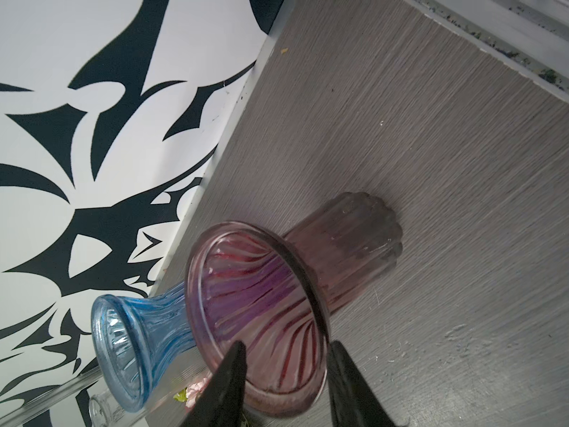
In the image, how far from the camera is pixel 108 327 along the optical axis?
232 millimetres

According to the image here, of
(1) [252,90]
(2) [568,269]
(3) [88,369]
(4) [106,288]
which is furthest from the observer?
(3) [88,369]

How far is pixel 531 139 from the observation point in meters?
0.208

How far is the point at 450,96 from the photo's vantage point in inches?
9.34

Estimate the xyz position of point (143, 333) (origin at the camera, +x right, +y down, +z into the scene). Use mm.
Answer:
(-118, 94, 201)

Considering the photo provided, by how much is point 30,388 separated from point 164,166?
2.348ft

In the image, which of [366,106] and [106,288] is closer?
[366,106]

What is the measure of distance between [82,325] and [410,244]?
75.0 centimetres

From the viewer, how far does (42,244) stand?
0.377 m

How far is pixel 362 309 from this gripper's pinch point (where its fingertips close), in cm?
25.0

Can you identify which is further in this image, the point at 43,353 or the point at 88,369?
the point at 88,369

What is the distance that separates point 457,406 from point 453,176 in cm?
23.9

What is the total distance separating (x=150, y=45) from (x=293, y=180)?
0.758 feet

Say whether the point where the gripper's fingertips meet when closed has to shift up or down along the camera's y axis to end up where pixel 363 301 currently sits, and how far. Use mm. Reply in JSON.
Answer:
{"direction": "down", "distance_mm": 56}

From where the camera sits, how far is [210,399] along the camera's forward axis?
0.065m

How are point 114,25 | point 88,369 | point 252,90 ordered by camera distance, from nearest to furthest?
point 114,25 → point 252,90 → point 88,369

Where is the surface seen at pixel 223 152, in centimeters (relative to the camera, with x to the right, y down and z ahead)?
(-10.7, -10.0, 42.5)

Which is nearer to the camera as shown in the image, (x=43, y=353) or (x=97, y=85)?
(x=97, y=85)

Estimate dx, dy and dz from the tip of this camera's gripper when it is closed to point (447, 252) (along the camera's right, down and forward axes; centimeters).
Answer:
(17.4, -1.2, 15.8)

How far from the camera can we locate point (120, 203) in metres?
0.415

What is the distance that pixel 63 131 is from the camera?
292mm

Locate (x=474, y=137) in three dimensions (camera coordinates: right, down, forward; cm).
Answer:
(18.5, -6.9, 23.0)

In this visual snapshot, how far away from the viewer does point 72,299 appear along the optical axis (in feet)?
1.653

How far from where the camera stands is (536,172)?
208 millimetres

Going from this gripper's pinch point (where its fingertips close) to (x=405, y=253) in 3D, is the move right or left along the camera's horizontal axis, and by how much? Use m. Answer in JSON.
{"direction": "right", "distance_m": 0.140}

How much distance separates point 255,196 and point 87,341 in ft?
2.142

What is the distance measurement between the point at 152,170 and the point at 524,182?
0.485 metres
